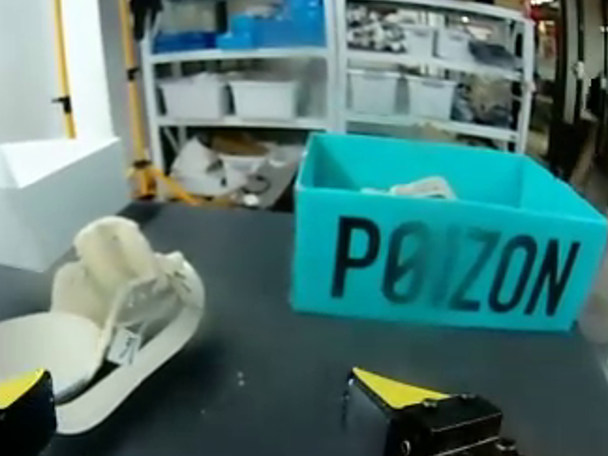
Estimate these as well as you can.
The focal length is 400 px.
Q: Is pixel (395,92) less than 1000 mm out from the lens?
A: Nope
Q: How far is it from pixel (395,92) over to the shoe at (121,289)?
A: 2190 mm
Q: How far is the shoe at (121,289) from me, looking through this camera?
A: 319 mm
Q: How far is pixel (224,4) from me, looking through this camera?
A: 2478 mm
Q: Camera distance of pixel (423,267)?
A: 431 mm
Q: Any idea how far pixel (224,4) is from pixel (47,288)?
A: 2622 mm
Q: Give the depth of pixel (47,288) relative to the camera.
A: 473 mm
